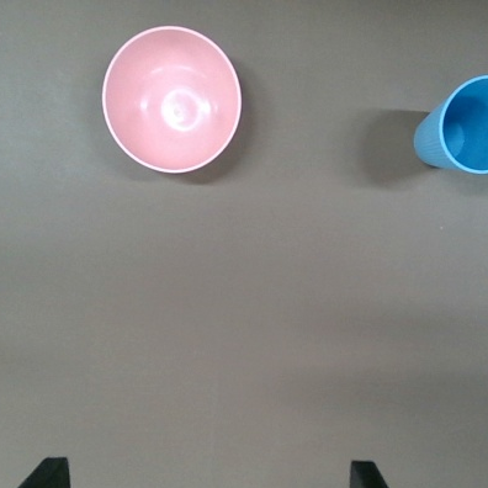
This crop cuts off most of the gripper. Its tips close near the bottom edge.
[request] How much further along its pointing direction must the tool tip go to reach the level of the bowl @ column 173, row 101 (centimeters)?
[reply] 36.6 cm
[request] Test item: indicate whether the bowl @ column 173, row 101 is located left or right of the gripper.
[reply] Left
